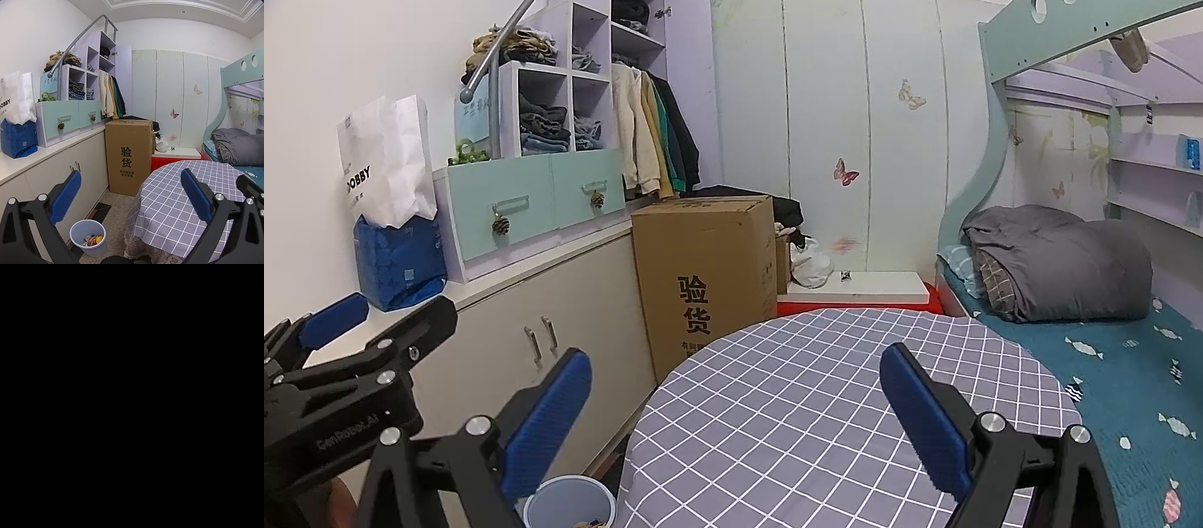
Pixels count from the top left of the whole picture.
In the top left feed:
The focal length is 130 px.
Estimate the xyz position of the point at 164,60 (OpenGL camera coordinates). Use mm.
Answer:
(476, 1054, -1576)

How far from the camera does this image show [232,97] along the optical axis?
1.419 metres

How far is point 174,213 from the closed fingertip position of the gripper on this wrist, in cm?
30.2

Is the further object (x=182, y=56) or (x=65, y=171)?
(x=182, y=56)

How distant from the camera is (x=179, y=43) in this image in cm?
145.5

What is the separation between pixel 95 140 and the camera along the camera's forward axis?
1109mm

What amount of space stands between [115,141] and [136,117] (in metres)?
0.627

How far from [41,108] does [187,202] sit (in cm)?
87.5

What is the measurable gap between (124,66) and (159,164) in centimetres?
145.4

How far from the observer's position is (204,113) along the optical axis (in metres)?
1.608

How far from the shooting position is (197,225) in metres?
0.243

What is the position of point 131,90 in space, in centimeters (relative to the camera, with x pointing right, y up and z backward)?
(-0.3, 59.9, -174.0)

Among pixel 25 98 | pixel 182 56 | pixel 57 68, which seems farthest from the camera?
pixel 182 56

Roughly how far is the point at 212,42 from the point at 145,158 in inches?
80.58

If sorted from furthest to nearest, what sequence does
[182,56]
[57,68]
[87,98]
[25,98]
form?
[182,56] → [87,98] → [57,68] → [25,98]

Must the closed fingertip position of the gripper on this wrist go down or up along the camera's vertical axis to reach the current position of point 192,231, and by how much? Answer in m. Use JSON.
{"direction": "down", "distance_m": 0.225}

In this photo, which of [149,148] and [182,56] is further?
[182,56]

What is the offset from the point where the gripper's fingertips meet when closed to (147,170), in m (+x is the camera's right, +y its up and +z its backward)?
(0.154, -0.354, -1.091)

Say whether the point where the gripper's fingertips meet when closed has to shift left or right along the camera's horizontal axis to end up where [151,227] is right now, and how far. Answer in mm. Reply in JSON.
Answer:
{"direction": "right", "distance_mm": 56}

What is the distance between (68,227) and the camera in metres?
0.634

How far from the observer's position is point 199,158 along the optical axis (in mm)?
1452

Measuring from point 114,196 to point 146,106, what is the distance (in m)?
1.283

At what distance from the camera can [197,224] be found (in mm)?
246

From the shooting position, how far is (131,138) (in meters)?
1.174

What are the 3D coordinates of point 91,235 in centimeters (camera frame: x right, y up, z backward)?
(-31.3, -80.7, -68.8)

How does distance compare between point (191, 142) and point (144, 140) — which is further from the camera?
point (191, 142)

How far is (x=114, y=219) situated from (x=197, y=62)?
2236mm
